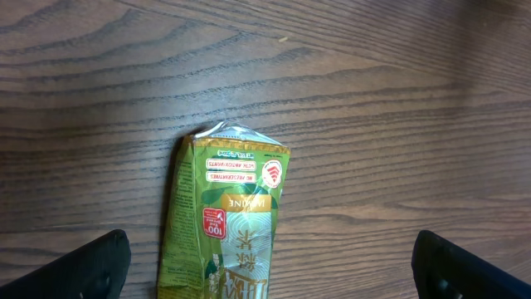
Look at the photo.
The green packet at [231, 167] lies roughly 5 cm from the fingertips.
